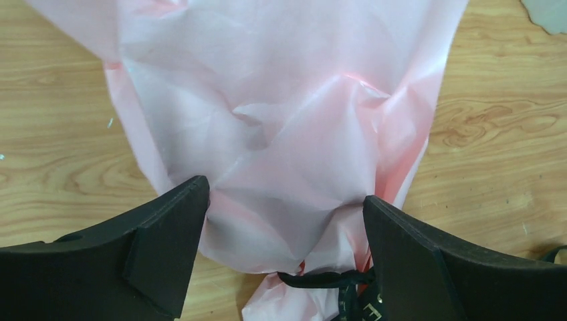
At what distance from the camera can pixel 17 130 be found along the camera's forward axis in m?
0.18

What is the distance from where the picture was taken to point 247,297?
0.20 metres

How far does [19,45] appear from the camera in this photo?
0.610 ft

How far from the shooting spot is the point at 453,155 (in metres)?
0.24

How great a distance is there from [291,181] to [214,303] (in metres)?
0.12

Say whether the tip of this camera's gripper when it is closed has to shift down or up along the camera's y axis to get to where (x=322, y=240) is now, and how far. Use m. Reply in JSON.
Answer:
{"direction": "down", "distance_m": 0.022}

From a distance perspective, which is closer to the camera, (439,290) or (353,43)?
(439,290)

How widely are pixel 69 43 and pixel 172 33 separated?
126 millimetres

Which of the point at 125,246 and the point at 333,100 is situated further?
the point at 333,100

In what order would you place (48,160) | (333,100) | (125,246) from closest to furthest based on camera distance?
(125,246) → (333,100) → (48,160)

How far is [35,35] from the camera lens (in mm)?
188

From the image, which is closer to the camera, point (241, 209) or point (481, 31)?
point (241, 209)

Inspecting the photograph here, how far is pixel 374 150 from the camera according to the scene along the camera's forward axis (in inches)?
5.72

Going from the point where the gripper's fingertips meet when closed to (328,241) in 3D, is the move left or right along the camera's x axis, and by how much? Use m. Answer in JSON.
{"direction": "right", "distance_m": 0.022}

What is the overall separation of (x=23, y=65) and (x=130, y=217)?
173mm

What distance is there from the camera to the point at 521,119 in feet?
0.87

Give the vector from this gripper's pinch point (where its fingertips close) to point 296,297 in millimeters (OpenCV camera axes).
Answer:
(6, 69, 39)

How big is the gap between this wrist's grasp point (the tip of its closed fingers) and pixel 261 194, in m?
0.02

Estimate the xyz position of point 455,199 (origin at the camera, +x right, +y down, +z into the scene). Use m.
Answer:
(0.140, 0.030, 0.241)

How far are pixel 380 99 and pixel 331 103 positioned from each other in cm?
2.6

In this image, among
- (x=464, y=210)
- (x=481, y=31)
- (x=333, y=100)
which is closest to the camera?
(x=333, y=100)

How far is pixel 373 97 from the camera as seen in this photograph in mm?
143

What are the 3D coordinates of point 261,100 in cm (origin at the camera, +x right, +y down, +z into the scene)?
(-1.3, -2.9, 13.2)

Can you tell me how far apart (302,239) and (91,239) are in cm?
9.4

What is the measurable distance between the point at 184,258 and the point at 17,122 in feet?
0.54

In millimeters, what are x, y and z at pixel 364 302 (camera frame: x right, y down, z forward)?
(46, 84, 174)

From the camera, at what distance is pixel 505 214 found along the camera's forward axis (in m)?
0.25
